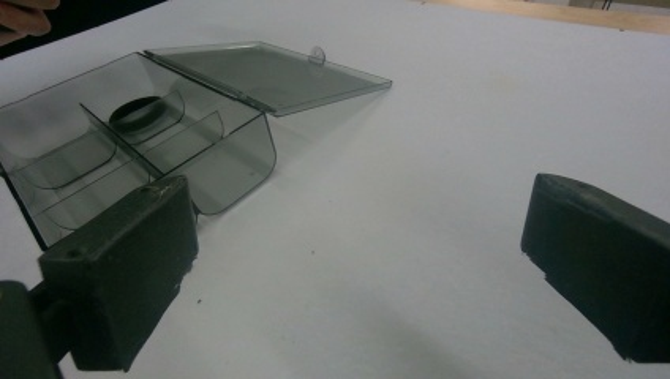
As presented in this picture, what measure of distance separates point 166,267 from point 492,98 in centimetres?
25.5

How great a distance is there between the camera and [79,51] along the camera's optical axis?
1.413 feet

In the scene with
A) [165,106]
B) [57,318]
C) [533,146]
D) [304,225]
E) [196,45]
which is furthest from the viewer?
[196,45]

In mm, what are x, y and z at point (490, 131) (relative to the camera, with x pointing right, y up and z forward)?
(106, 40, 231)

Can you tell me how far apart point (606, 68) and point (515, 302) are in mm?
232

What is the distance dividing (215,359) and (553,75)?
1.004 feet

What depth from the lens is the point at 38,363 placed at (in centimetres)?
4.5

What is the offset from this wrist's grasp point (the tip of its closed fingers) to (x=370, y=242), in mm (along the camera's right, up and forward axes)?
(10, -19, 67)

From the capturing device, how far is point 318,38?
373 millimetres

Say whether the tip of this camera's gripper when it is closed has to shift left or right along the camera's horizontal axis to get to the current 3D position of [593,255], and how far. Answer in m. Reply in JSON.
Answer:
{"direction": "right", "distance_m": 0.043}

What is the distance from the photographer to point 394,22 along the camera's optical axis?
0.379 metres

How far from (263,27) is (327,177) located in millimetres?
286

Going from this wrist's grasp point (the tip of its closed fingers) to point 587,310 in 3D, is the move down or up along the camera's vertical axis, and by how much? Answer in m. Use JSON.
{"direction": "down", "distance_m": 0.017}

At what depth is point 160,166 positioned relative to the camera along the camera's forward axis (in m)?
0.241

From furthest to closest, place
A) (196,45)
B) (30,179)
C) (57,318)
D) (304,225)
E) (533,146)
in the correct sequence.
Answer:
(196,45) > (30,179) > (533,146) > (304,225) > (57,318)

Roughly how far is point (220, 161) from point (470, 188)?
142 millimetres

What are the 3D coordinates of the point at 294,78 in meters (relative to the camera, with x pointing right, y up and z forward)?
(-0.036, 0.103, 0.315)

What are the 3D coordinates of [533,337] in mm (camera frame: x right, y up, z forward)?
(81, -60, 139)

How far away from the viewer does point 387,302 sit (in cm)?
15.6

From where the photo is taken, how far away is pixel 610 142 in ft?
0.693

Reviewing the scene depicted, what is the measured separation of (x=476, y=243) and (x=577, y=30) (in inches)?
10.97

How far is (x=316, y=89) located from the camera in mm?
297

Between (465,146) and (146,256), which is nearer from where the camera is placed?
(146,256)

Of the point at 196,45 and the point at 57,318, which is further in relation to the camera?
the point at 196,45

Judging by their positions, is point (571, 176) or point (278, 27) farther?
point (278, 27)

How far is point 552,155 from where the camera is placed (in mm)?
209

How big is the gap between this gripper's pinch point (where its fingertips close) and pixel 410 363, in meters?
0.070
